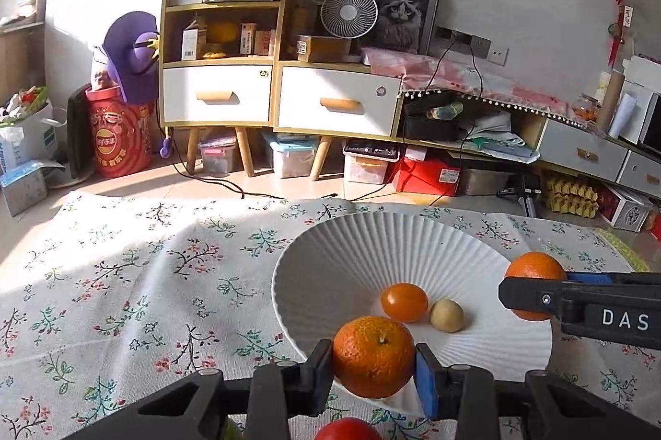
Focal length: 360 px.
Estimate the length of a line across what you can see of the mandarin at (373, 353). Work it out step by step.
True span ≈ 3.3 cm
Endpoints: (373, 316), (373, 398)
Span in the image = 398 − 316 = 82 px
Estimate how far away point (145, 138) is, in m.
1.038
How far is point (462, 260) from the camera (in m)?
0.314
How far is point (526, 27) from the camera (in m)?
1.072
